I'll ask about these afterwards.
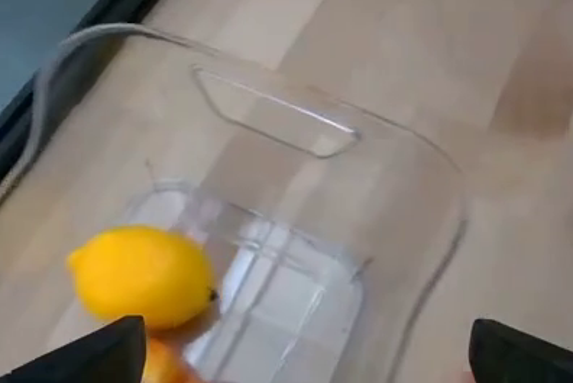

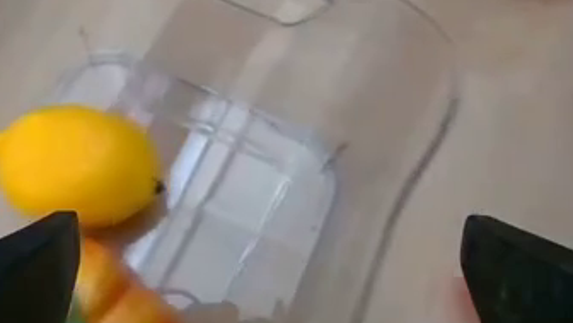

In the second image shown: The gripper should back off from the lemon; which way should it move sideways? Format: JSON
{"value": "right"}
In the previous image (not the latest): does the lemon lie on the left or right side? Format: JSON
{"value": "left"}
